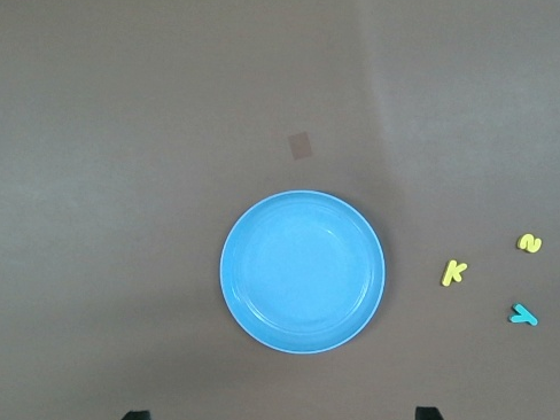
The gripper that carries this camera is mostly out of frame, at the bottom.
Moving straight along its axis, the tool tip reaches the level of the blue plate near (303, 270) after 39cm.
